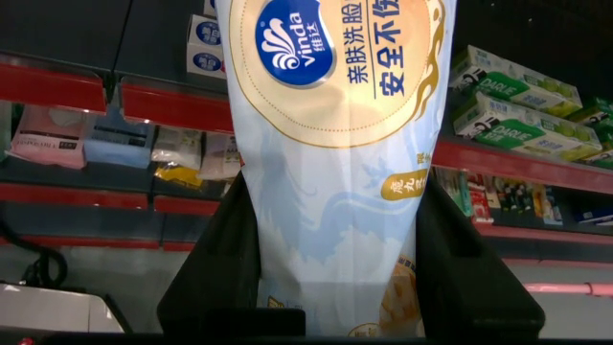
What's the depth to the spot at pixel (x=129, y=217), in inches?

39.1 inches.

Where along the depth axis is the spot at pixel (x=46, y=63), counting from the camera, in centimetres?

28.2 centimetres.

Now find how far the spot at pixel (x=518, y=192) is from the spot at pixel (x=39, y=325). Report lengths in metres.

1.466 metres.

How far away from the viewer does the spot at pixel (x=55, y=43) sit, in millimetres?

289 millimetres.

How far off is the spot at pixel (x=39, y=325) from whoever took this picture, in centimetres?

84.4 centimetres.

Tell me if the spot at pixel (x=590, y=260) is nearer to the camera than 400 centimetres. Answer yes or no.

Yes.

